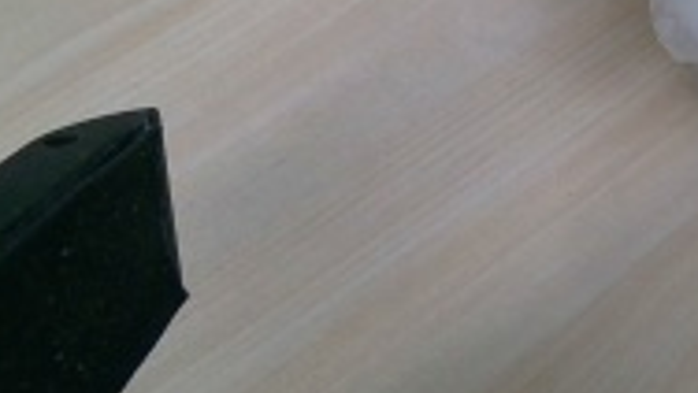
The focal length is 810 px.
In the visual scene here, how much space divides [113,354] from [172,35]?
0.424 ft

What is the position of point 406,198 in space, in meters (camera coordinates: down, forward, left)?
(0.000, 0.185, -0.014)

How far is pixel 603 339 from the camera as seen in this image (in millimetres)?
170

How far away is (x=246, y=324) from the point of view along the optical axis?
18.0cm

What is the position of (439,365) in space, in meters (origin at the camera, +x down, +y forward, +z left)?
(0.036, 0.173, -0.020)

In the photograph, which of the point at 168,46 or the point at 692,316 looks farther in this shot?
the point at 168,46

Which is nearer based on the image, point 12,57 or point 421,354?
point 421,354

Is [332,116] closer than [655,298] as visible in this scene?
No

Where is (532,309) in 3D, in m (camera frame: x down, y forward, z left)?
(0.025, 0.174, -0.040)

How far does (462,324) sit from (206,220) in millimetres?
61

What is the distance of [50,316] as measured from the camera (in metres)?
0.077

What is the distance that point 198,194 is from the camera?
19.0 cm

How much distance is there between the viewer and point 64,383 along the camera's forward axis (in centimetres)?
8.0

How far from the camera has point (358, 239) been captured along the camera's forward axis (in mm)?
183

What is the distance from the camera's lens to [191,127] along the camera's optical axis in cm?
19.5

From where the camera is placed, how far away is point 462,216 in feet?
0.598

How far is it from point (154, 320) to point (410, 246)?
0.308ft

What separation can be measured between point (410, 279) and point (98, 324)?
0.102 meters

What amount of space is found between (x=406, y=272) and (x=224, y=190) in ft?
0.147

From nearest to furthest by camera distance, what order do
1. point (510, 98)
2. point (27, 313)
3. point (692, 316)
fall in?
1. point (27, 313)
2. point (692, 316)
3. point (510, 98)

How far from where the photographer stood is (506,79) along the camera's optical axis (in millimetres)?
191

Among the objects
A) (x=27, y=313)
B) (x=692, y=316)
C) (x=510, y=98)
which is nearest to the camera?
(x=27, y=313)
